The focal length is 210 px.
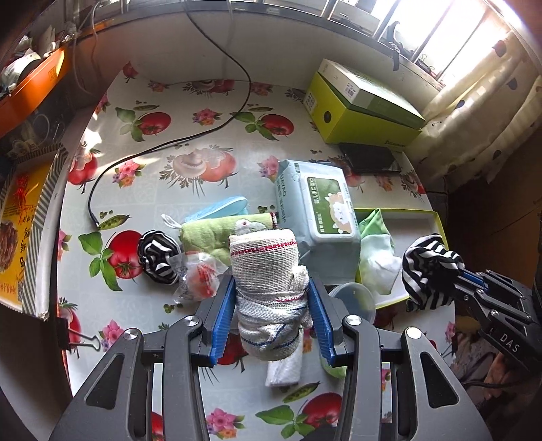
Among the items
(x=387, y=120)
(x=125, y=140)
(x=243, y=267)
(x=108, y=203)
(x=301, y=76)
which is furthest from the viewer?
(x=301, y=76)

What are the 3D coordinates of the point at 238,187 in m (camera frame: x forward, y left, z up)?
(0.307, 0.046, 0.060)

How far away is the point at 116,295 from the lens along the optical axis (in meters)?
0.21

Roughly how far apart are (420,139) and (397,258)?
0.42 metres

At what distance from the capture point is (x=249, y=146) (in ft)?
1.13

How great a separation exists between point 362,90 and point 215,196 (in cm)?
30.1

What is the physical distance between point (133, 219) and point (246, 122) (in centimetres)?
26.9

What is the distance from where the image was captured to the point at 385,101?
295 millimetres

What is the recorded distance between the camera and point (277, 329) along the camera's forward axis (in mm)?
98

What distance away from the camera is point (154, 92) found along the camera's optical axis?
1.121ft

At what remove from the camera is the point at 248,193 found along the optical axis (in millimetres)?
307

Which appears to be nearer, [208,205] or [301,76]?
[208,205]

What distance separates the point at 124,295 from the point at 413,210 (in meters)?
0.51

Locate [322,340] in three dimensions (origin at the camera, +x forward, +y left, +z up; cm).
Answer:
(7.9, -2.3, -4.9)

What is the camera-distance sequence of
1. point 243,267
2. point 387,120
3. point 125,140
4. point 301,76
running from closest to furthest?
point 243,267 < point 125,140 < point 387,120 < point 301,76

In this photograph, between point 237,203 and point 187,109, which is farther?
point 187,109

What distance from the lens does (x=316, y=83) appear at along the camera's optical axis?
367 millimetres

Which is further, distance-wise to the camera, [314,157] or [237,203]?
[314,157]

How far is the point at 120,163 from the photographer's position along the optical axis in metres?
0.27

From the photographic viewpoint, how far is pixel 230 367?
0.21 meters

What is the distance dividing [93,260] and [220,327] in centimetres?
26.6

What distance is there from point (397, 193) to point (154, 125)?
1.714 ft

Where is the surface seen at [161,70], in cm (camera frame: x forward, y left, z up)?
(32.3, 24.5, 35.5)
